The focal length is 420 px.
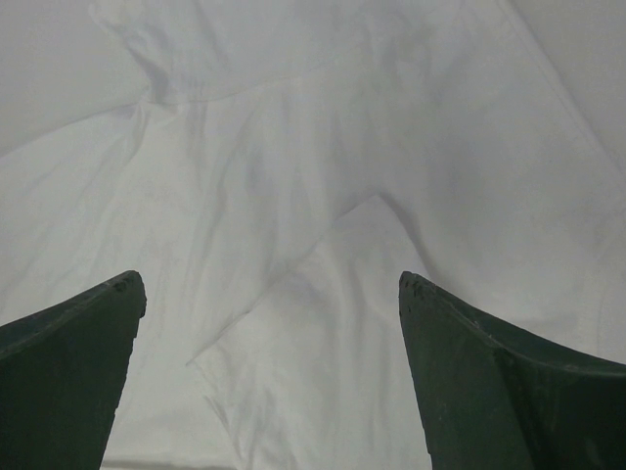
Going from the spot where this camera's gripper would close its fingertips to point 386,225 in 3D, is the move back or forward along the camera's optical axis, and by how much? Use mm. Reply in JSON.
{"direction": "forward", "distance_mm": 85}

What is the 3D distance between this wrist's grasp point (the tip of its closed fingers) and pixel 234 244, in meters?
0.12

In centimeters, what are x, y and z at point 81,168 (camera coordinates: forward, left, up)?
(29.6, 17.1, 4.9)

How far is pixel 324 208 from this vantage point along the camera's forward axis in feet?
0.80

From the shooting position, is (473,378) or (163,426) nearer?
(473,378)

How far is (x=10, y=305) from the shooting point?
333 millimetres

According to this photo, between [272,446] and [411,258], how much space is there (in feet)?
0.49

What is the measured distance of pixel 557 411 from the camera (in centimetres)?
6.3

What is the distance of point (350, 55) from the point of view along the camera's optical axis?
0.761ft

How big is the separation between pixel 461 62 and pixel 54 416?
223 mm

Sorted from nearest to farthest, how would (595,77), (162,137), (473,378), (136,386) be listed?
1. (473,378)
2. (595,77)
3. (162,137)
4. (136,386)

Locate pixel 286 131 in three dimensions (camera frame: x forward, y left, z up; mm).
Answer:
(247, 16, 61)

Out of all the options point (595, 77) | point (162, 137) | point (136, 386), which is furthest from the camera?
point (136, 386)

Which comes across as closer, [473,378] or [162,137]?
[473,378]

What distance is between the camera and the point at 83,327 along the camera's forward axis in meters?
0.10

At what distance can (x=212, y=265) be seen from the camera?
26.9 centimetres

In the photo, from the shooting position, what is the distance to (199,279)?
272mm

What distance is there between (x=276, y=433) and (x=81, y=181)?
22.4cm

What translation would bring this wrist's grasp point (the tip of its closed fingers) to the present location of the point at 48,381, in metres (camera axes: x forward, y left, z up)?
(-0.062, 0.040, -0.015)

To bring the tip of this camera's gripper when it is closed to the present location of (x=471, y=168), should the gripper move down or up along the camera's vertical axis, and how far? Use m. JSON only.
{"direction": "up", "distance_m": 0.051}

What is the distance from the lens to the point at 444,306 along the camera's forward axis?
10.9cm

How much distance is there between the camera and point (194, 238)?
0.27m

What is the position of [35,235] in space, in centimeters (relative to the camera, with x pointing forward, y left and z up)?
(31.7, 22.1, 0.0)

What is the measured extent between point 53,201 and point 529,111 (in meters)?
0.32

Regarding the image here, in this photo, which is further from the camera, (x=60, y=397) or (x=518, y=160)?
(x=518, y=160)

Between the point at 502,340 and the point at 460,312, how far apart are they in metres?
0.02

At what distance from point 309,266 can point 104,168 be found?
0.17 m
